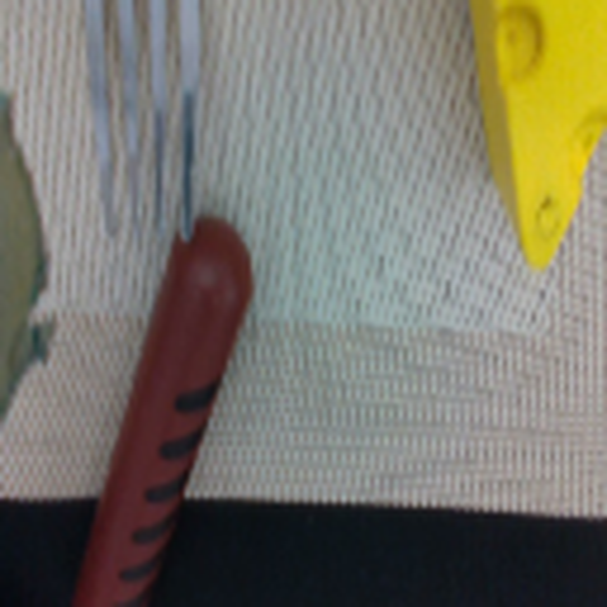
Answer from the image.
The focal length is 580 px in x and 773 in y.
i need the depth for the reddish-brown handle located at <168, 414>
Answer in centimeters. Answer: 14.0 cm
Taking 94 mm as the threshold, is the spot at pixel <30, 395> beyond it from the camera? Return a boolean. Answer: True
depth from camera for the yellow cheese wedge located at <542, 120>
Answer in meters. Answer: 0.108 m
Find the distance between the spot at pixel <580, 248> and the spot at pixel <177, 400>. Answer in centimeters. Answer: 10.2 cm
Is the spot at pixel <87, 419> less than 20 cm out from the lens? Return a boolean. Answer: True
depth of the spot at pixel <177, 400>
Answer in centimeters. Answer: 13.9 cm
